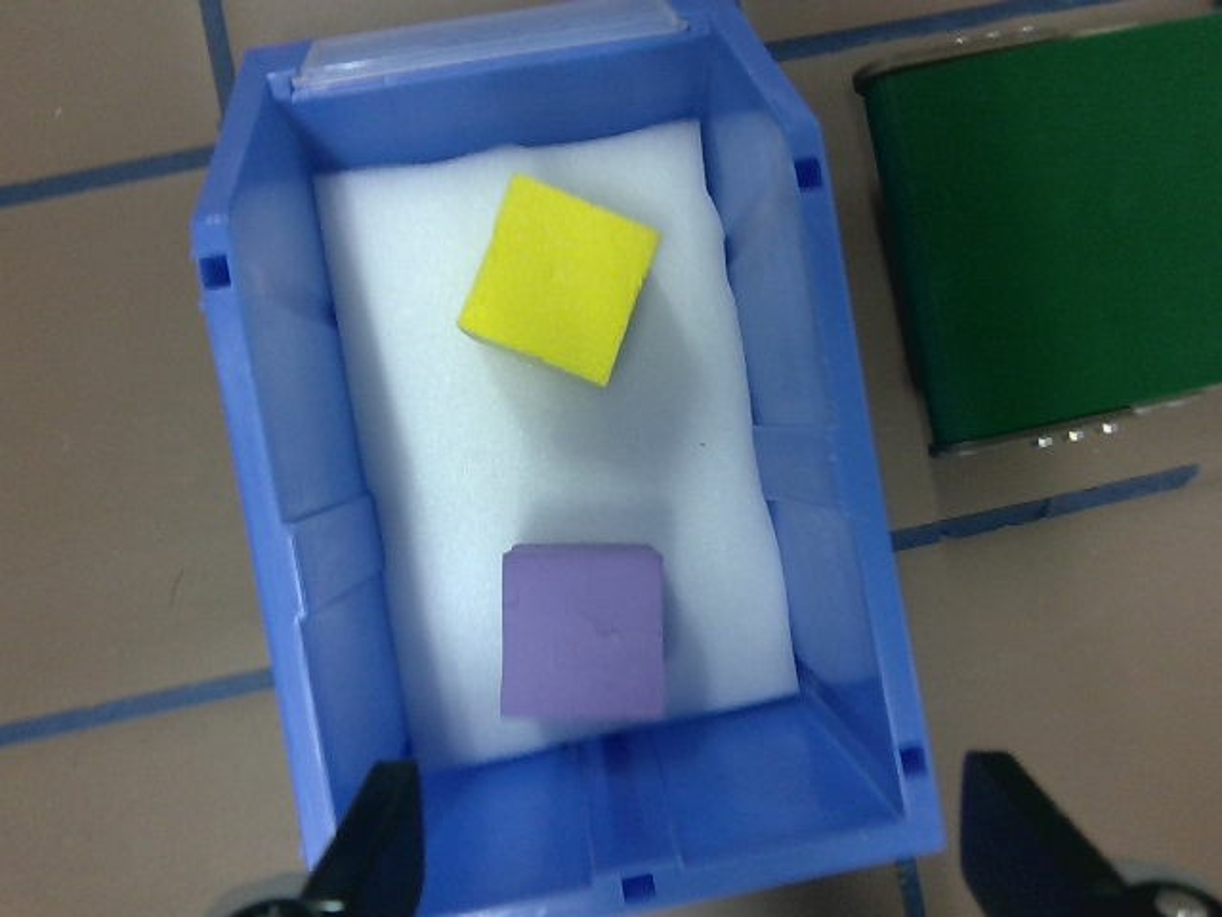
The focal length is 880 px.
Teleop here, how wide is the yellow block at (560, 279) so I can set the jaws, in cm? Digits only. 5.9
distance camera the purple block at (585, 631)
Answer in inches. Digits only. 13.1
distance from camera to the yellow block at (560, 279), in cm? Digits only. 33.4
